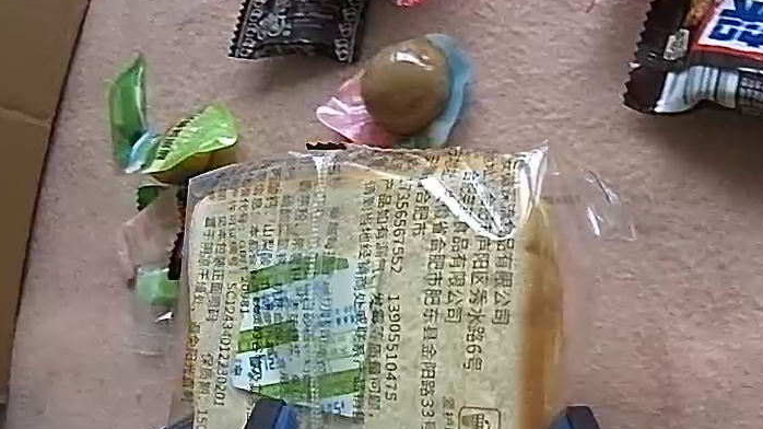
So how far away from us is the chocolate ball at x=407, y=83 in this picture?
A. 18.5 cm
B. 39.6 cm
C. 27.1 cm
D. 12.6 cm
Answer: A
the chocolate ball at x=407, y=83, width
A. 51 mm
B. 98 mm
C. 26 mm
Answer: C
